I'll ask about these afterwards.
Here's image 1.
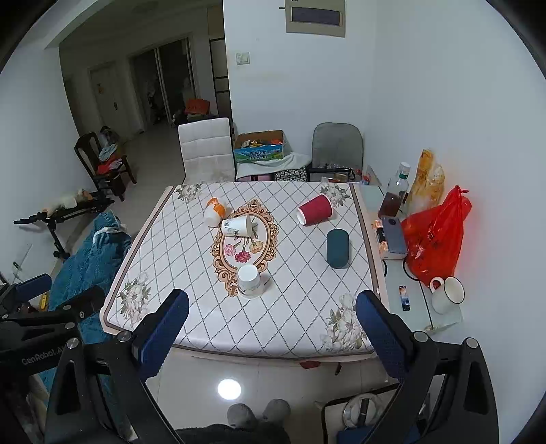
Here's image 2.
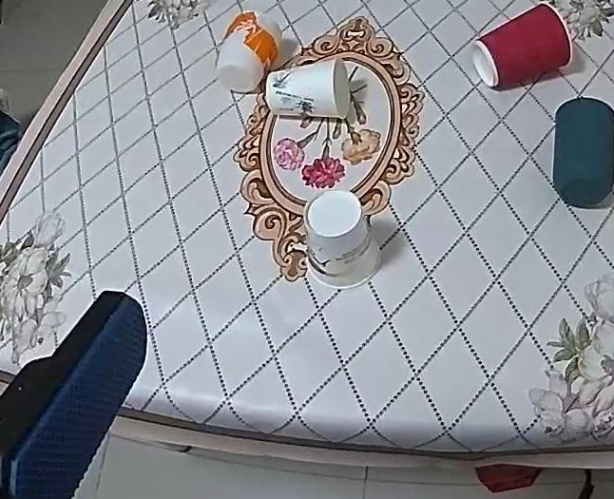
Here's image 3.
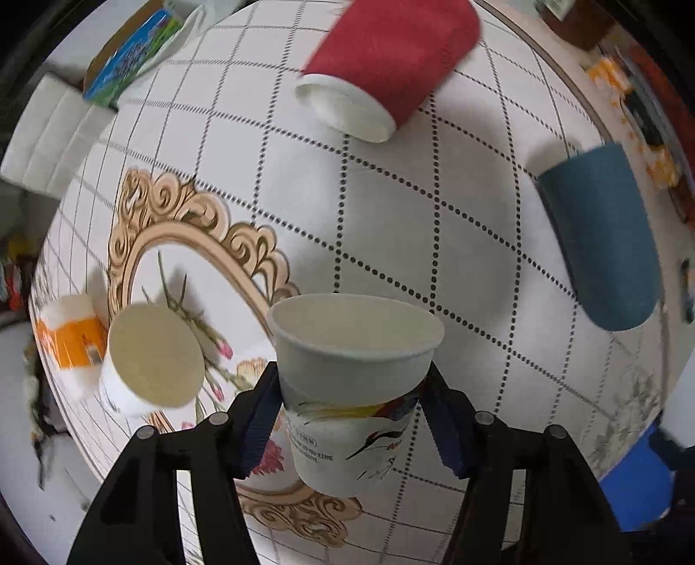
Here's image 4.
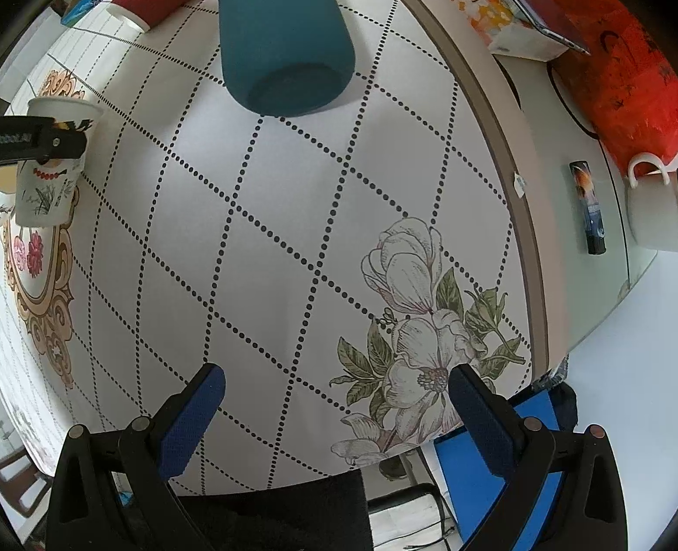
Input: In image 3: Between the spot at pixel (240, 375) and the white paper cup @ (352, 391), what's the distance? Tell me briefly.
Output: Roughly 4.8 inches.
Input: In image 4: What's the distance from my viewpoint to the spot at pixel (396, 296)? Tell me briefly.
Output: Depth: 7.1 inches.
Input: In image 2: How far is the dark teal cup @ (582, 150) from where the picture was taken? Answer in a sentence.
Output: I'd say 21.5 inches.
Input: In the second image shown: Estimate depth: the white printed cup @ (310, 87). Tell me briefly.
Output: Around 25.6 inches.
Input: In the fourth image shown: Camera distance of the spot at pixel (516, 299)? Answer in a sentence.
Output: The camera is 7.4 inches from the spot at pixel (516, 299).
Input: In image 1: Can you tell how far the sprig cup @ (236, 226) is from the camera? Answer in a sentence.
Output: That's 25.9 inches.
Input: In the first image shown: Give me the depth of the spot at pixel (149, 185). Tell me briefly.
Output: Roughly 90.8 inches from the viewpoint.
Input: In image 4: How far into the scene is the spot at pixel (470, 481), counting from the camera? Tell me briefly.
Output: Around 17.8 inches.
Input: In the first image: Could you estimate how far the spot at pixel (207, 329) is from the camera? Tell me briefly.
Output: Maybe 19.1 inches.
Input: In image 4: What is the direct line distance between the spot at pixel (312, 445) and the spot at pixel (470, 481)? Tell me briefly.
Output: Best guess: 22.3 inches.
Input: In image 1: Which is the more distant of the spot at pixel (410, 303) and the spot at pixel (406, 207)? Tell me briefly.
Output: The spot at pixel (406, 207), I'd say.
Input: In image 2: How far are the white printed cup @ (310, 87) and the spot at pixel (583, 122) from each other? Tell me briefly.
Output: About 12.1 inches.
